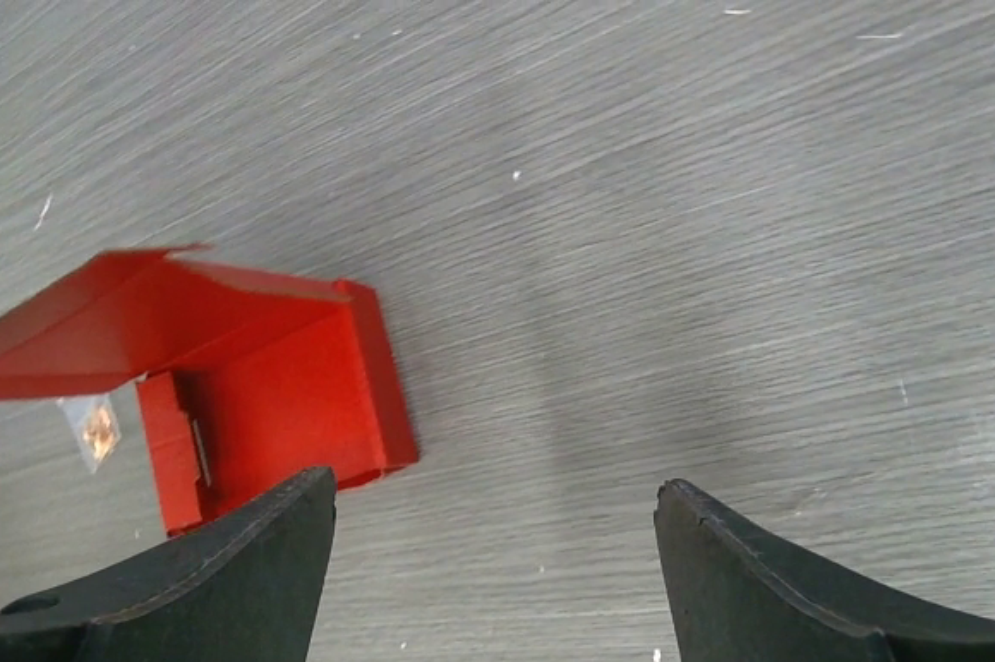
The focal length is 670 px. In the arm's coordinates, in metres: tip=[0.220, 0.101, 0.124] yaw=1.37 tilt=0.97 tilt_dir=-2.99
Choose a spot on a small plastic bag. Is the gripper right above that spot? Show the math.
Small plastic bag: pixel (93, 419)
Where the gripper would land: (634, 462)
Gap right in the picture ≈ -0.309 m
Gap up in the picture ≈ 0.015 m
Picture right, in the arm's axes = (cos(yaw), sin(yaw)) = (cos(1.37), sin(1.37)) = (0.199, 0.980)
Picture up, in the arm's axes = (-sin(yaw), cos(yaw)) = (-0.980, 0.199)
Move = gap right × picture right + gap up × picture up = -0.309 × (0.199, 0.980) + 0.015 × (-0.980, 0.199) = (-0.076, -0.300) m
New position = tip + move = (0.220, 0.101) + (-0.076, -0.300) = (0.144, -0.199) m
Length of the move = √((-0.076)² + (-0.300)²) = 0.309 m
Lined up (within 0.02 m)? 0.309 ≥ 0.02, so no
